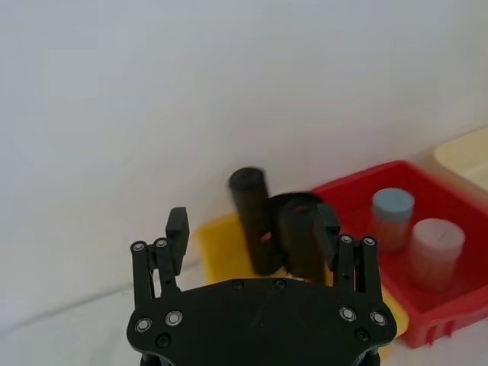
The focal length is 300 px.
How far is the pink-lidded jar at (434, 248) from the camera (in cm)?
37.0
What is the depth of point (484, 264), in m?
0.389
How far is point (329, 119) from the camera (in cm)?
42.8
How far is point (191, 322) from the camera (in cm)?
10.7
